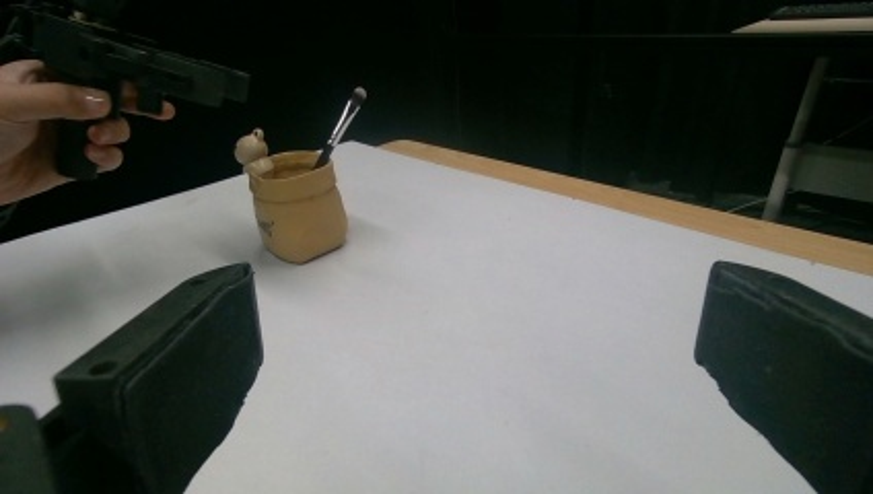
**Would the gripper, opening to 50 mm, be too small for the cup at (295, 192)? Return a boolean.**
true

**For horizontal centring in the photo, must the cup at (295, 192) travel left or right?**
right

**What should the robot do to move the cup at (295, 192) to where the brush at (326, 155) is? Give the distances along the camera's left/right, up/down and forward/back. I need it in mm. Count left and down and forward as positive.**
-16, -36, 35

